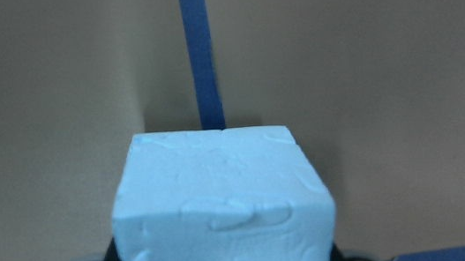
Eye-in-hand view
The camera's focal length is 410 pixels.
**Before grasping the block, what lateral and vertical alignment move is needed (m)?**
Move 0.001 meters to the right and 0.025 meters up to align with the block.

